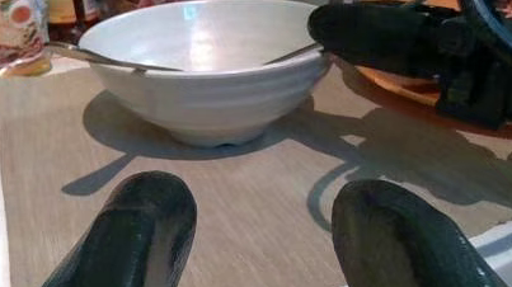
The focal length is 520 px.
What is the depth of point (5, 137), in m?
0.345
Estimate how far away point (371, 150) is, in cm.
30.4
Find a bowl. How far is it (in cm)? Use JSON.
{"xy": [228, 95], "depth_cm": 26.2}
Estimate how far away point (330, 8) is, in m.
0.245
